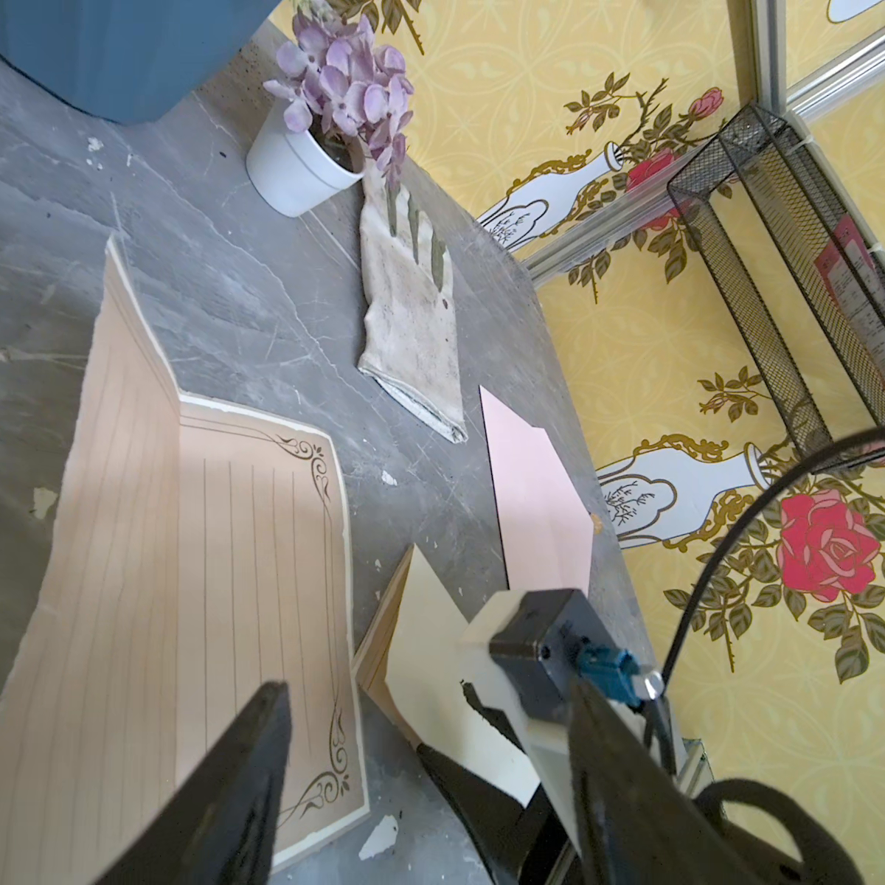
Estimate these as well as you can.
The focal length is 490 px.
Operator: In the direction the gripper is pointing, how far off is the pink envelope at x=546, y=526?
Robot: 354 millimeters
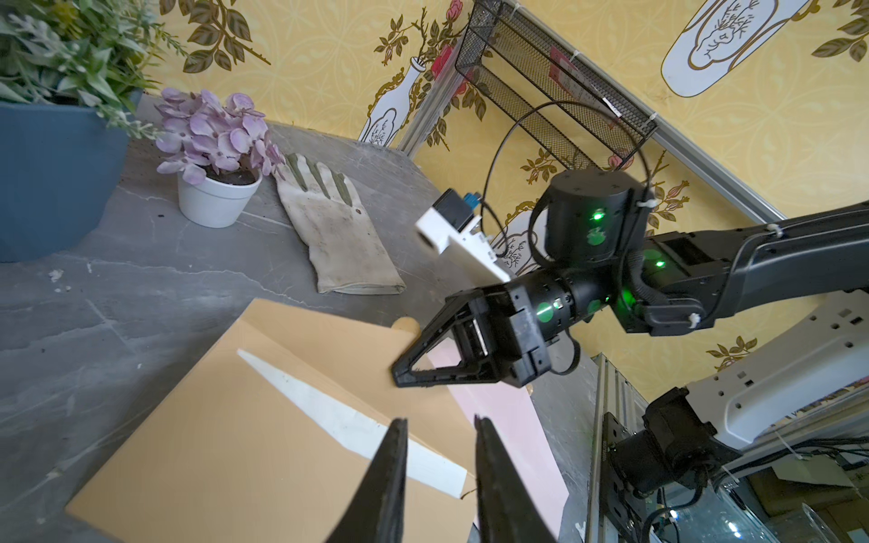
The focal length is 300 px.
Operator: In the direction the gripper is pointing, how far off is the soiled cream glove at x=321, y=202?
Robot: 358 millimeters
